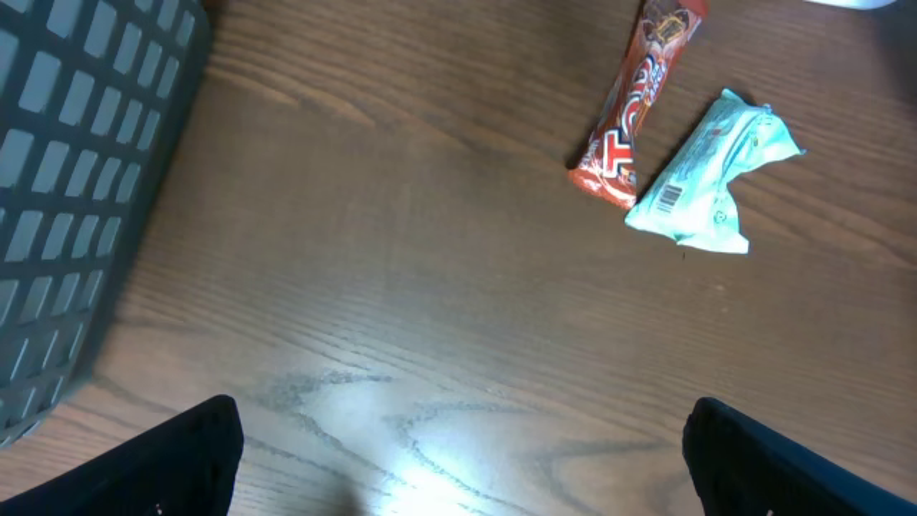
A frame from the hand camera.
- If the gripper were to line up with the grey basket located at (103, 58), would it shift left or right?
- left
- How far in front of the tool tip does the grey basket sit along the gripper's axis, ignoring sideways offset in inches?
- about 7 in
